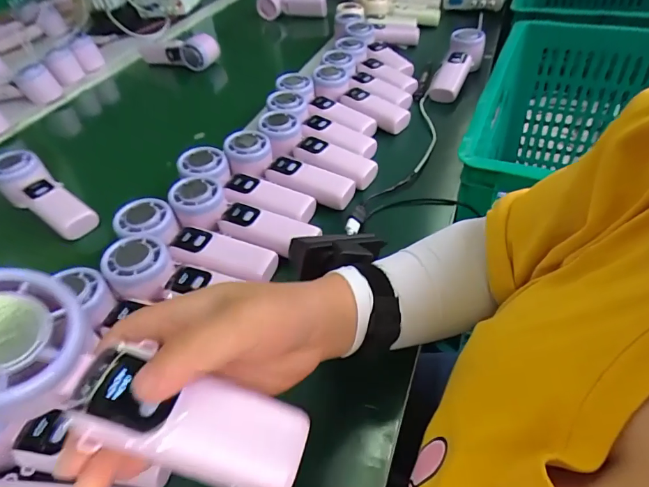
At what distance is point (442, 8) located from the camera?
0.858m

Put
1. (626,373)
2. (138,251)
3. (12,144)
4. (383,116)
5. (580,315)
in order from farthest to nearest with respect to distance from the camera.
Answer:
(12,144) > (383,116) > (138,251) > (580,315) > (626,373)

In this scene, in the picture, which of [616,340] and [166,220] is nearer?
[616,340]

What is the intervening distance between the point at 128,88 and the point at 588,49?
959mm

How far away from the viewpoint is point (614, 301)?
182mm

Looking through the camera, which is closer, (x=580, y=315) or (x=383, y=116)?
(x=580, y=315)

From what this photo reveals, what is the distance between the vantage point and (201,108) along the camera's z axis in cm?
99.6

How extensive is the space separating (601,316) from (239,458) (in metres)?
0.186

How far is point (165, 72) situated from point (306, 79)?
45.5cm

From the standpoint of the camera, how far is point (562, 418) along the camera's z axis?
0.591ft

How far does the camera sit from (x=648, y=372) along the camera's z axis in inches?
6.28

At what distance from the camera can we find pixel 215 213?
441mm

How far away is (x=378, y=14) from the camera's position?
87.0cm

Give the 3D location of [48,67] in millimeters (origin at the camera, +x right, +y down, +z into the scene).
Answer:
(-514, -330, 799)

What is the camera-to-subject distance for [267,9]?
42.70 inches

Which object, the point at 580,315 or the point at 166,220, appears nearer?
the point at 580,315

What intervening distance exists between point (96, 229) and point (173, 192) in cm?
13.9

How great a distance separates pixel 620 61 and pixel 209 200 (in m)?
0.703

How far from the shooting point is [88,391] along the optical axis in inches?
7.15

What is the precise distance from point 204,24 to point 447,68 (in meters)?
1.037

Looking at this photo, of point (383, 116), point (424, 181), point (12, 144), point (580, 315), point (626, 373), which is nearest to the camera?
point (626, 373)

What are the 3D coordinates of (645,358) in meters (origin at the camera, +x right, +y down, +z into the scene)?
(0.137, 0.049, 0.161)

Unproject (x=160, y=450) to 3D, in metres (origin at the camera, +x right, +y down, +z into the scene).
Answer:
(-0.071, 0.091, 0.184)
